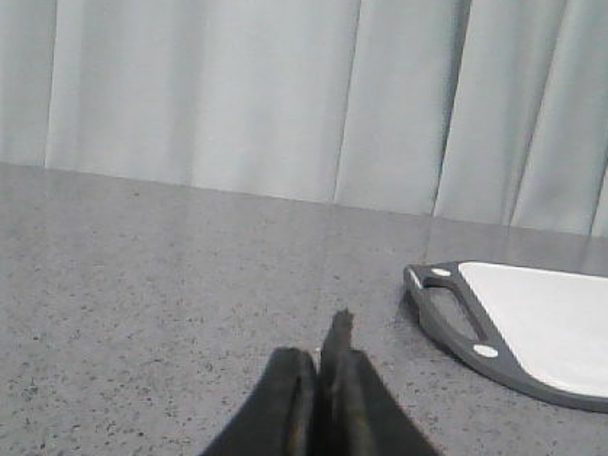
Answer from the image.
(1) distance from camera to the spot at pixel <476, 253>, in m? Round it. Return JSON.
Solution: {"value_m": 0.68}
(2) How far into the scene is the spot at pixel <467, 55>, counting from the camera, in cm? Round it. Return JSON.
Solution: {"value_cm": 75}
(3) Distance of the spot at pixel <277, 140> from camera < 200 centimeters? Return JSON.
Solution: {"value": true}
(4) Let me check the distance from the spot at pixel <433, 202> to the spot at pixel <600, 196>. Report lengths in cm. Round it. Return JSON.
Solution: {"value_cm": 19}
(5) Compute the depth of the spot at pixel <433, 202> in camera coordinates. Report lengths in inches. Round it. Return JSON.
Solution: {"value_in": 32}
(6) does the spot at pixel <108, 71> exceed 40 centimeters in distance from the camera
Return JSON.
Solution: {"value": true}
